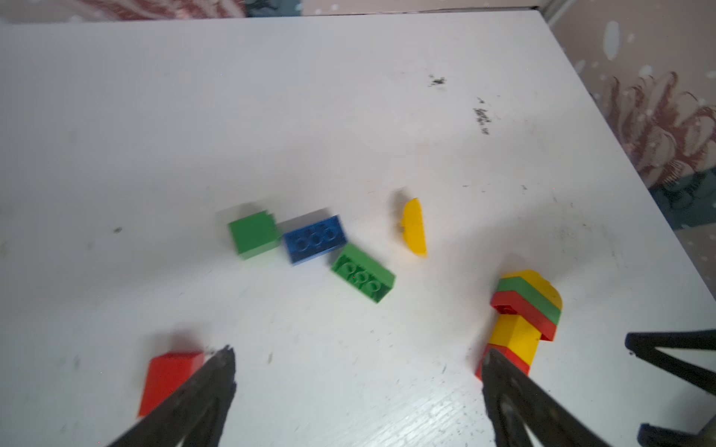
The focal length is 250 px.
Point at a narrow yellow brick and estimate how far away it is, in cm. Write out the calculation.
Position in the image: (515, 334)
Edge pixels: (510, 349), (526, 320)
Size in pixels = sqrt((526 - 510)**2 + (349 - 320)**2) = 33 px
Physical size ~ 3.8 cm
Depth = focal length * physical size / size in pixels = 250 * 3.8 / 33 = 28.8 cm
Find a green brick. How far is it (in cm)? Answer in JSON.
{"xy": [254, 231], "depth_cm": 24.7}
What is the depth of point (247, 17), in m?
0.381
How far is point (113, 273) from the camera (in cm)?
23.6
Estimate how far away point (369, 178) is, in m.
0.330
